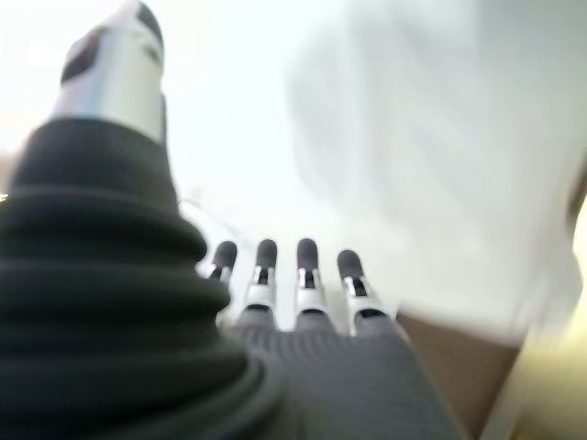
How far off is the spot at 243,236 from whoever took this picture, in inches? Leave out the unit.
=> 21.9
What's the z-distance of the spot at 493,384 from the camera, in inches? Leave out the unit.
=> 17.8
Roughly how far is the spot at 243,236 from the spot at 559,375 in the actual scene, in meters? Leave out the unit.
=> 0.626
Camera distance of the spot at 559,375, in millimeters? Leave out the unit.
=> 527
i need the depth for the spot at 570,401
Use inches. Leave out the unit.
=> 20.3
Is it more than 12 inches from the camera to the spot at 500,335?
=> Yes.
